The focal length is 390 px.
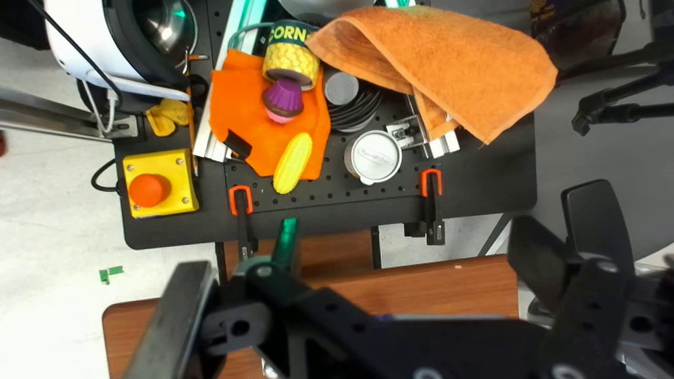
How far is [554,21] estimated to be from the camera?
664 millimetres

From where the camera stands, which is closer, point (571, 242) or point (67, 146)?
point (571, 242)

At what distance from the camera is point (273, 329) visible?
11.4 centimetres

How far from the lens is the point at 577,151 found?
882 mm

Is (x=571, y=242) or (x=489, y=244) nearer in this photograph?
(x=571, y=242)

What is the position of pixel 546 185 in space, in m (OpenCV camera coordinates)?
(0.471, -0.014, 0.879)

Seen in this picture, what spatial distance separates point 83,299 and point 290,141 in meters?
1.164

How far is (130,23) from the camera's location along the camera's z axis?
38.0 centimetres

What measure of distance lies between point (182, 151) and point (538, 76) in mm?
461

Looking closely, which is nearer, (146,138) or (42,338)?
(146,138)

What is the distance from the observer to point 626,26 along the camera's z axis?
1039mm

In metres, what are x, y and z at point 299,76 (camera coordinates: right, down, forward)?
(-0.046, -0.135, 0.453)

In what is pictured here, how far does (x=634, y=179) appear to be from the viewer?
2.979 ft

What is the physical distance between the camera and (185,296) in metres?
0.101

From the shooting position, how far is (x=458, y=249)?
136.0 cm

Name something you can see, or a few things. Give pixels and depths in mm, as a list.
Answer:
- dark linkage [426, 341]: 81 mm

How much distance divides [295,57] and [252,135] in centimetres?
11.0

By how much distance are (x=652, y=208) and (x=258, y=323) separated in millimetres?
1115
